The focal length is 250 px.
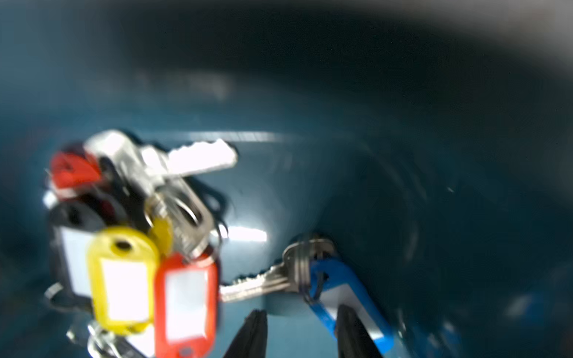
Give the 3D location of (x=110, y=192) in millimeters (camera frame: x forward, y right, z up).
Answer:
(89, -60, -4)

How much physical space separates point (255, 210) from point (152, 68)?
2.11 inches

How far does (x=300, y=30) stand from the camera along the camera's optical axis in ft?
0.233

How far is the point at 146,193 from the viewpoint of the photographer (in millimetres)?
89

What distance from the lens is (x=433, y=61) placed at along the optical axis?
67 millimetres

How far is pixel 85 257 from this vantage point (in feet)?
0.304

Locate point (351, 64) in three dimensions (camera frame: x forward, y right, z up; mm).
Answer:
(71, 19, 31)

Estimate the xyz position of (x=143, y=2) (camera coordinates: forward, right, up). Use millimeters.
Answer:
(77, -42, 49)

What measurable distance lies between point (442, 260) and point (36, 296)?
0.478 feet

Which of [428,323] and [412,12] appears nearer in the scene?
[412,12]

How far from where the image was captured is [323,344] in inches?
3.93

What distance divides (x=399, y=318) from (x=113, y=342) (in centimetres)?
12.2

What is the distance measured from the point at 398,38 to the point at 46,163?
12.4cm

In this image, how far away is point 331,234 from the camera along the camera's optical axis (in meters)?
0.084

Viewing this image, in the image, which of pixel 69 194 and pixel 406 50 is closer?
pixel 406 50

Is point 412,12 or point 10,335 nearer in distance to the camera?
point 412,12

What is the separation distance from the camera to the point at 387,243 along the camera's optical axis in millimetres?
82

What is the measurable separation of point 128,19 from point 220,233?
0.227 ft

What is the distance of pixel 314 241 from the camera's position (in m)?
0.084

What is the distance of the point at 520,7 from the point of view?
0.195ft
